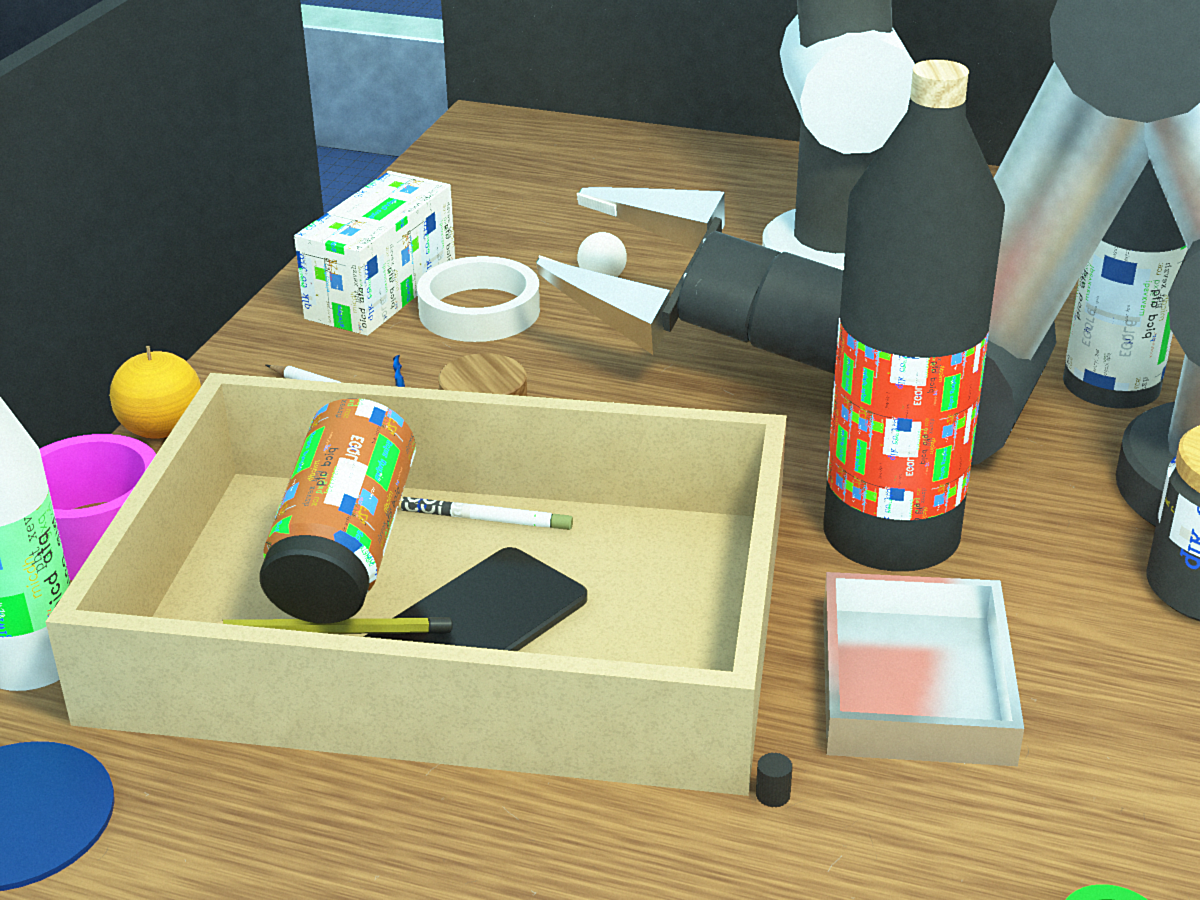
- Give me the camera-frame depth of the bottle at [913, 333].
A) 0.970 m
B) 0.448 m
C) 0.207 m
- A
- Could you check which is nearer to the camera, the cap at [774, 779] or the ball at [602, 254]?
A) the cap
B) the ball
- A
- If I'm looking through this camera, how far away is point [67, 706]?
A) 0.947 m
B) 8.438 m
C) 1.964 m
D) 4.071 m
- A
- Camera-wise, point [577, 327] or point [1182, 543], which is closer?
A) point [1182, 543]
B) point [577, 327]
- A
